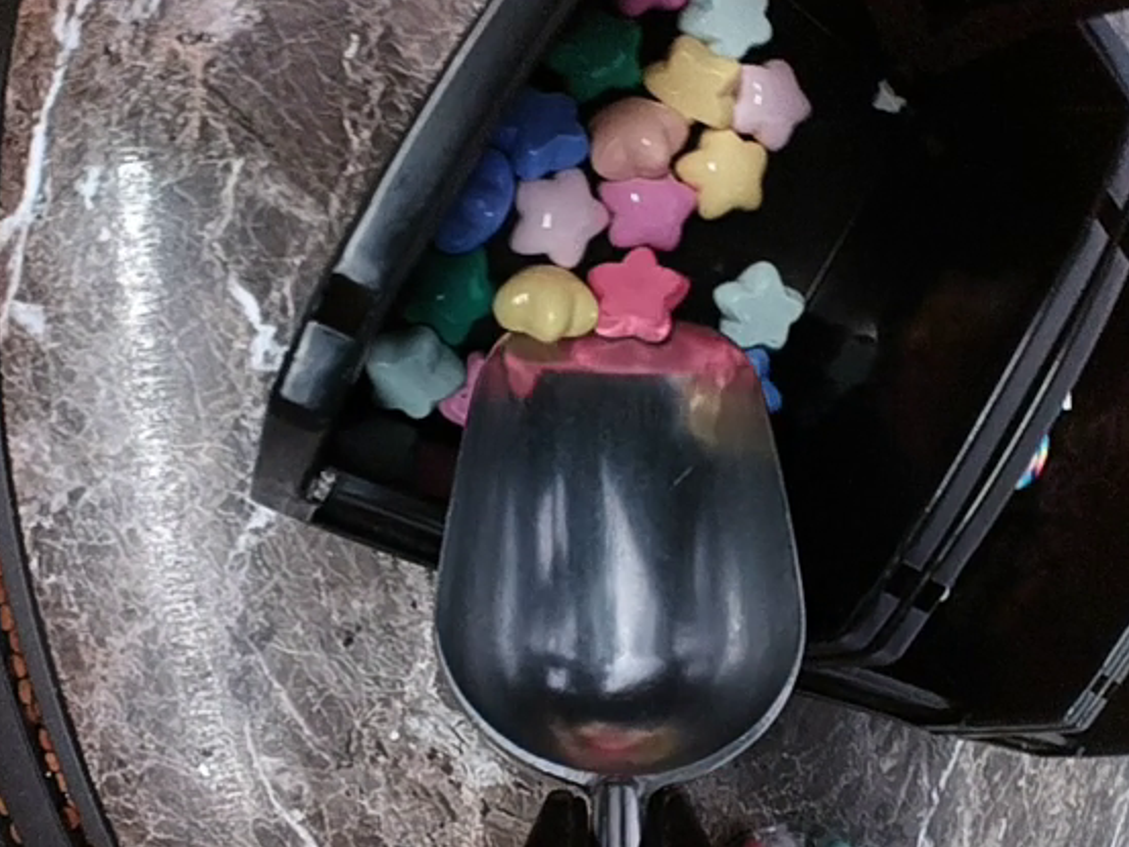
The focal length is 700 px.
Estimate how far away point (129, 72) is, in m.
0.148
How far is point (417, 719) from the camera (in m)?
0.200
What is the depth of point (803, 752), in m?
0.254
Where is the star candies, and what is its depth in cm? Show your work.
Pixel: (635, 292)
Opposite edges: (590, 289), (683, 298)
Span in the image = sqrt((683 - 590)^2 + (298 - 289)^2) = 93 px
True span: about 2.2 cm
Distance from the camera = focal length * true span / span in the image = 700 * 2.2 / 93 = 16.6 cm
